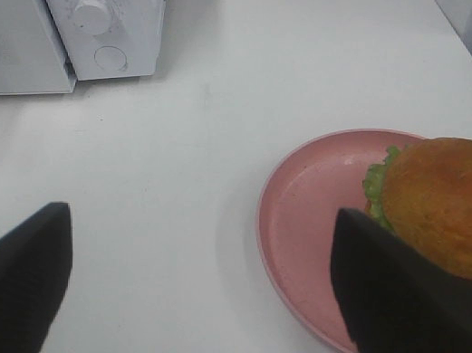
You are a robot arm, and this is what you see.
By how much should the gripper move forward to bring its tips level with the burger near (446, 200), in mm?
161 mm
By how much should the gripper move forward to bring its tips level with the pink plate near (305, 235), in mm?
220 mm
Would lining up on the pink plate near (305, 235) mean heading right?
Yes
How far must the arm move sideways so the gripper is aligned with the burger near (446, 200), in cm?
16.3 cm right
